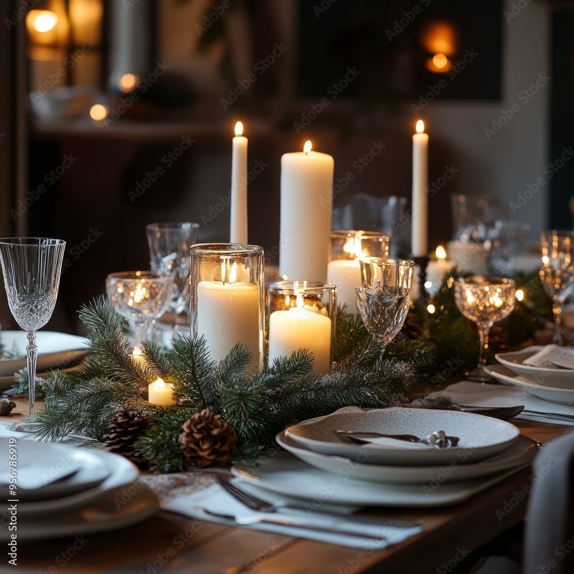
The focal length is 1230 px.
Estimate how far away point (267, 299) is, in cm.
145.2
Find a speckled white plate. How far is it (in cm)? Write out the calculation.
Location: (418, 472)
Endpoints: (275, 439), (528, 462)
Size in pixels = √((528 - 275)² + (462 - 439)²) = 254 px
True size ≈ 23.7 cm
Distance from the camera = focal length × true size / size in pixels = 1230 × 23.7 / 254 = 114.8 cm
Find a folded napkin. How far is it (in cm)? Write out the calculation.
Location: (301, 520)
Endpoints: (170, 500), (418, 532)
Size in pixels = √((418 - 170)² + (532 - 500)²) = 250 px
True size ≈ 22.1 cm
Distance from the camera = focal length × true size / size in pixels = 1230 × 22.1 / 250 = 108.7 cm
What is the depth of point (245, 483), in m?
1.168
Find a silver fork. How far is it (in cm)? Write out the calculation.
Location: (301, 512)
Endpoints: (215, 479), (417, 526)
Size in pixels = √((417 - 215)² + (526 - 479)²) = 207 px
True size ≈ 18.7 cm
Distance from the camera = focal length × true size / size in pixels = 1230 × 18.7 / 207 = 111.1 cm
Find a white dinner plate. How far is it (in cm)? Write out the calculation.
Location: (351, 488)
Endpoints: (231, 470), (525, 465)
Size in pixels = √((525 - 231)² + (470 - 465)²) = 294 px
True size ≈ 27.3 cm
Distance from the camera = focal length × true size / size in pixels = 1230 × 27.3 / 294 = 114.2 cm
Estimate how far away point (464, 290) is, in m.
1.703
